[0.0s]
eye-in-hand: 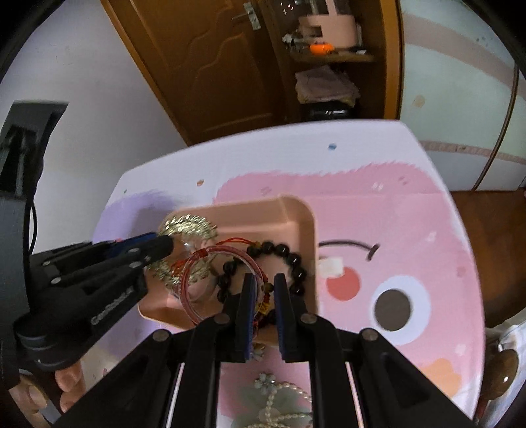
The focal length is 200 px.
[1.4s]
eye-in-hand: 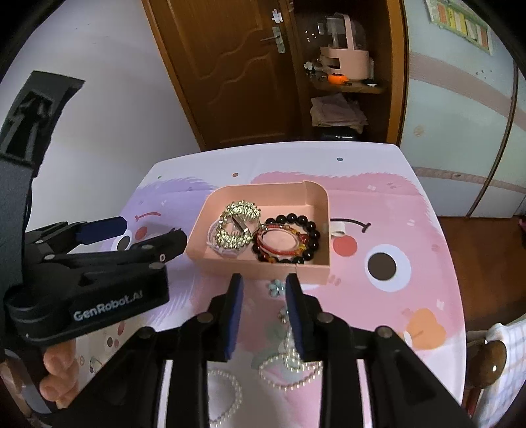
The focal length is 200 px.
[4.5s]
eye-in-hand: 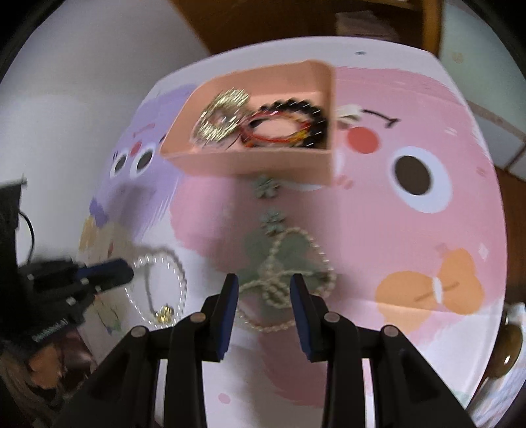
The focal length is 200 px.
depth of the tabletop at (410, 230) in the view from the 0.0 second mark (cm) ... 18.2
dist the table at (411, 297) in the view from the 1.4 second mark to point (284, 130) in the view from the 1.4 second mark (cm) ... 144.5
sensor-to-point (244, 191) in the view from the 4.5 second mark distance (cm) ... 18.9
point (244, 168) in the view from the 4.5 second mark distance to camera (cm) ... 17.0
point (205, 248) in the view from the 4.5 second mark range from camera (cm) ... 18.5
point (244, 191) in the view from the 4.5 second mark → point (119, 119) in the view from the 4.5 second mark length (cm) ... 96.6
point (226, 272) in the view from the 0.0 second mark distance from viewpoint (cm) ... 20.5
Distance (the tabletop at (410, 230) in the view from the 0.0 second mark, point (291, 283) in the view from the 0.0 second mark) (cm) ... 14.7
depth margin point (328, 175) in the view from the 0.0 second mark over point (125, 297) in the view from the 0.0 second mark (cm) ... 17.6
